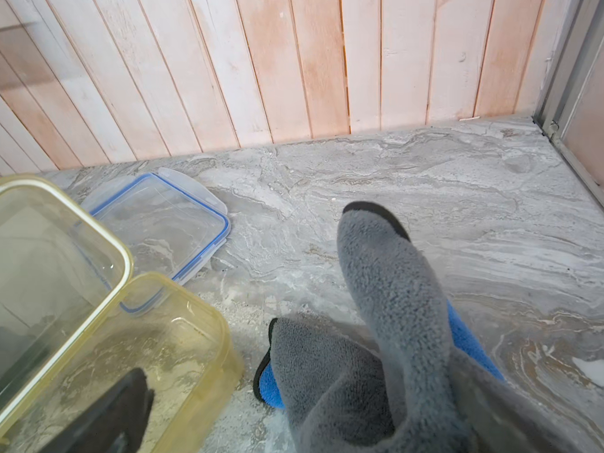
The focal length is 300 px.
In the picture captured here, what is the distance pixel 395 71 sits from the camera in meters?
0.434

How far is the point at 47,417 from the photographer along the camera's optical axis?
286 mm

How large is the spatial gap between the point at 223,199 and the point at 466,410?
39.9 cm

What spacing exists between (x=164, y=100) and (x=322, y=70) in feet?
0.930

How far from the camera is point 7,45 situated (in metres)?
0.488

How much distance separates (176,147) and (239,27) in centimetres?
25.3

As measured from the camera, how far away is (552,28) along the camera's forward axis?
14.64 inches

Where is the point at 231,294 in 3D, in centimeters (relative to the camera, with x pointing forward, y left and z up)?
(33.1, 7.7, -6.8)

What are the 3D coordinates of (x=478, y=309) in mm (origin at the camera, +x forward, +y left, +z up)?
(266, -152, -66)

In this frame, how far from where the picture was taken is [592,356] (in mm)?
229

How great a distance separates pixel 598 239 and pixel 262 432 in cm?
33.7

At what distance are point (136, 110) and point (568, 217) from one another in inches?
25.48

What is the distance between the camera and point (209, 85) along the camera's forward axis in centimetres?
49.6

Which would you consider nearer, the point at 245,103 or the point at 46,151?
the point at 245,103

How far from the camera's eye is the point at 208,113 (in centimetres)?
53.1

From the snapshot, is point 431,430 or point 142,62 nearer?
point 431,430

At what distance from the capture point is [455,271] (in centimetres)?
29.3

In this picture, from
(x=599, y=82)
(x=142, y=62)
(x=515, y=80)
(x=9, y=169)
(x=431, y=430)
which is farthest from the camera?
(x=9, y=169)

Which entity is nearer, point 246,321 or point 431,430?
point 431,430

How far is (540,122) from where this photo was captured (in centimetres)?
42.0

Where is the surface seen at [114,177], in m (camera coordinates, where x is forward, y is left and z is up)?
(0.558, 0.349, 0.087)

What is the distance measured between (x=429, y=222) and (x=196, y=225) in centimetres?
29.8

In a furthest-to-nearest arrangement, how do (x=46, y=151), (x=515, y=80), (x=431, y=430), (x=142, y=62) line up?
(x=46, y=151) > (x=142, y=62) > (x=515, y=80) > (x=431, y=430)
